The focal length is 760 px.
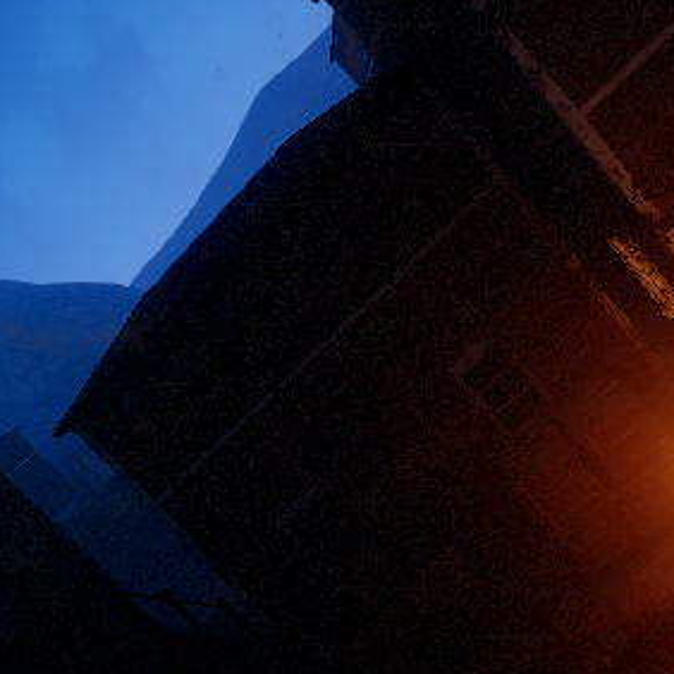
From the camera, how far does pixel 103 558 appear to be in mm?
34915

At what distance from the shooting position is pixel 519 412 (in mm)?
13257

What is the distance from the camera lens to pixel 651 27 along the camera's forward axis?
9.14 metres

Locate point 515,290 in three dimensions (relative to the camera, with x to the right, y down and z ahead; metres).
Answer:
(2.74, -0.59, 12.44)

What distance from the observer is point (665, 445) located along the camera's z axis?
34.3 ft

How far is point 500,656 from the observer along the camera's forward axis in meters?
10.7

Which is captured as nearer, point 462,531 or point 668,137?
point 668,137

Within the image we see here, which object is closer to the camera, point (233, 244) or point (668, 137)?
point (668, 137)

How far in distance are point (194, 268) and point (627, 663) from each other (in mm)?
8978

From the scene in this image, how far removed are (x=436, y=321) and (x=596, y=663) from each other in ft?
19.0

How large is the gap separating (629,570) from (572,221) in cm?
600

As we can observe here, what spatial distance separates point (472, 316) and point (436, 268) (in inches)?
37.1

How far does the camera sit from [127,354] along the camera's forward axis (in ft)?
42.3

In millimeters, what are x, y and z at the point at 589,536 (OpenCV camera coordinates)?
(3569, 2890, 10675)

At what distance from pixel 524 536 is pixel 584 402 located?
2.85m

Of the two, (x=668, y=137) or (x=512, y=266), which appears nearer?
(x=668, y=137)

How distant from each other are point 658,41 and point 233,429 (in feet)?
26.4

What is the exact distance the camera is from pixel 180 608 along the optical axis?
14986 millimetres

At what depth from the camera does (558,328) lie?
40.8 ft

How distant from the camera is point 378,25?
16.4 m

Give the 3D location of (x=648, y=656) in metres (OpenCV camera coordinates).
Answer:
(3.61, 3.72, 8.46)
